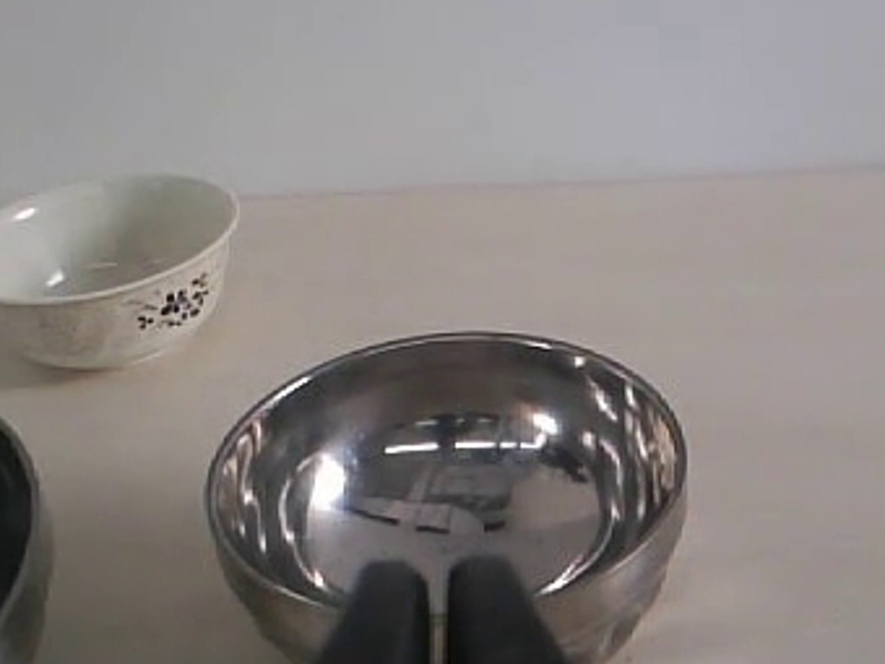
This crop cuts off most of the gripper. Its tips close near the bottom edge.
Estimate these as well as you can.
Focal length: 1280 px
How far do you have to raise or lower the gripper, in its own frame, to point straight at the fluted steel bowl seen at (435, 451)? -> down by 0.115 m
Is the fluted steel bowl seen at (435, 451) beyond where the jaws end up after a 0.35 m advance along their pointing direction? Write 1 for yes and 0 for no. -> 0
